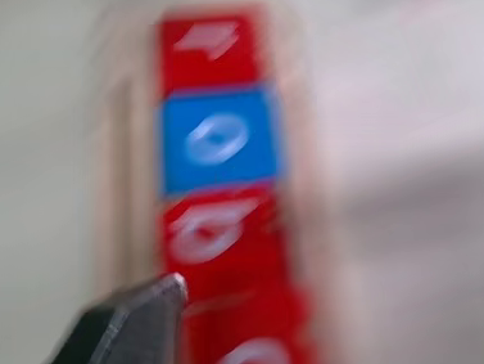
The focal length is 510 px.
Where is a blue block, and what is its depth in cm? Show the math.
Pixel: (221, 140)
Edges: (163, 147), (278, 135)
Apparent size = √((278 − 163)² + (147 − 135)²) = 116 px
Real size ≈ 3.2 cm
Depth = focal length × real size / apparent size = 510 × 3.2 / 116 = 14.1 cm
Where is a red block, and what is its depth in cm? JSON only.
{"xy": [249, 356], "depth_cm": 11.6}
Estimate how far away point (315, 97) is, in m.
0.15
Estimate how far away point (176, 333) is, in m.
0.11
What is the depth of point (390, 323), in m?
0.13
